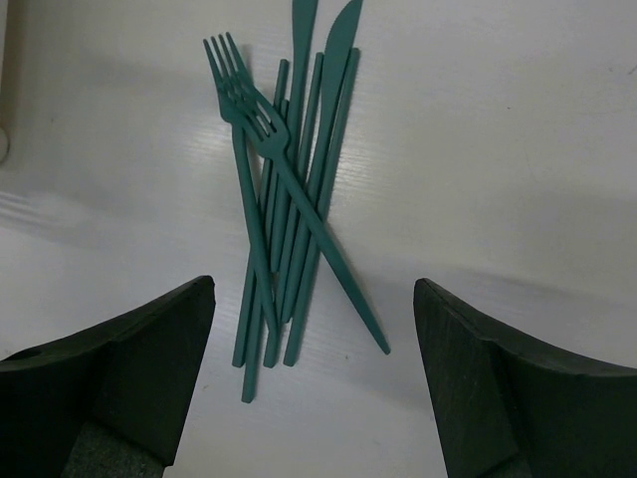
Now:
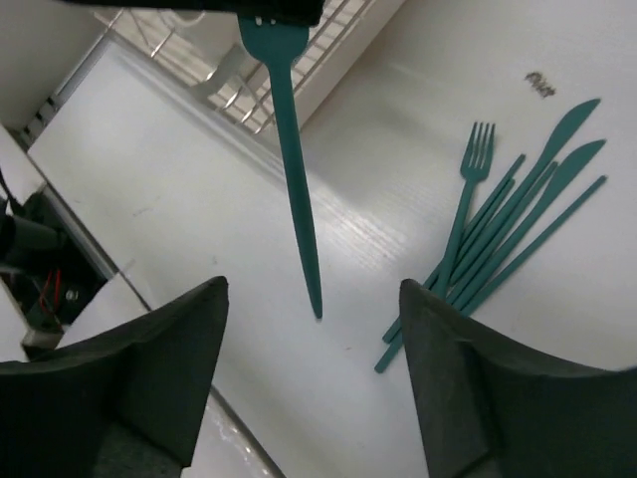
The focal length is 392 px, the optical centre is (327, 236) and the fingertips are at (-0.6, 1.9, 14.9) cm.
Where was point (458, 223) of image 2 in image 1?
[247, 192]
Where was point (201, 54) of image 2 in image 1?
out of view
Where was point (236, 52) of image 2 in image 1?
out of view
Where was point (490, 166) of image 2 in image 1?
[254, 91]
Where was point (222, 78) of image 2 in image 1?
out of view
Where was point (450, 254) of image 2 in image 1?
[254, 236]
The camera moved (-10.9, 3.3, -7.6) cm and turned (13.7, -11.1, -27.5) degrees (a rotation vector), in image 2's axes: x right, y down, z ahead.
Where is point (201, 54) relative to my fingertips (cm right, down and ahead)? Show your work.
Match in image 1: out of view, so can't triangulate
Depth ≈ 25.1 cm
Right of the camera = (x - centre x) × depth / focal length = (201 - 327) × 25.1 / 392 = -8.1 cm
Down from the camera = (y - centre y) × depth / focal length = (54 - 236) × 25.1 / 392 = -11.7 cm
Offset = (right, down, depth) - fingertips = (-8.1, -11.7, 25.1) - (-0.6, 1.9, 14.9) = (-7.5, -13.6, 10.2) cm
Is that point where the fingertips would close? no
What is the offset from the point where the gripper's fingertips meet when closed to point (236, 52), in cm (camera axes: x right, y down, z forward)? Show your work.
Match in image 1: out of view, so can't triangulate
Depth ≈ 26.4 cm
Right of the camera = (x - centre x) × depth / focal length = (236 - 327) × 26.4 / 392 = -6.1 cm
Down from the camera = (y - centre y) × depth / focal length = (52 - 236) × 26.4 / 392 = -12.4 cm
Offset = (right, down, depth) - fingertips = (-6.1, -12.4, 26.4) - (-0.6, 1.9, 14.9) = (-5.5, -14.3, 11.5) cm
Is that point where the fingertips would close? no
